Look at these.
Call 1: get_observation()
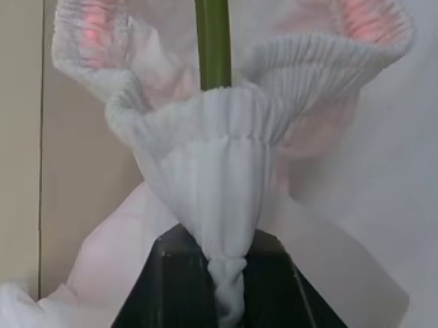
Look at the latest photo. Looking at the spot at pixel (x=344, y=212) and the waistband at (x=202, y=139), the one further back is the spot at pixel (x=344, y=212).
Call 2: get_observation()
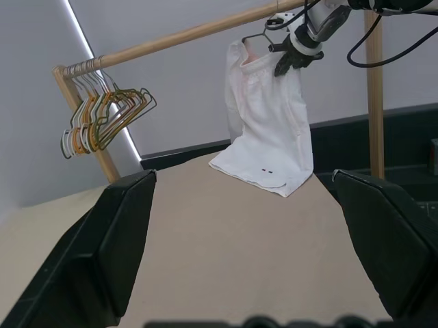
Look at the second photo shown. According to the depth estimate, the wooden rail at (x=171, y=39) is 0.64 m from the camera.
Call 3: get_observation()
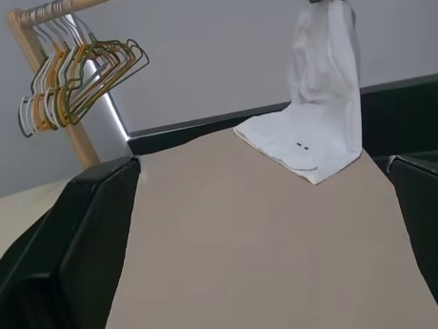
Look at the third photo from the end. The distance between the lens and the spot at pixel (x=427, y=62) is 0.25 m.
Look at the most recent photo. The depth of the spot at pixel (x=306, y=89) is 0.65 m.
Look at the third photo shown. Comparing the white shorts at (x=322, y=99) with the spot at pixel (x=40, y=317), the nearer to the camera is the spot at pixel (x=40, y=317).
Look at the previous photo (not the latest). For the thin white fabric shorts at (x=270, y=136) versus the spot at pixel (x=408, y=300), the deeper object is the thin white fabric shorts at (x=270, y=136).
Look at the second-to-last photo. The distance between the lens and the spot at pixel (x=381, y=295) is 0.07 m.
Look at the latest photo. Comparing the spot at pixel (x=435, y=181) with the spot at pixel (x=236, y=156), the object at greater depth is the spot at pixel (x=236, y=156).
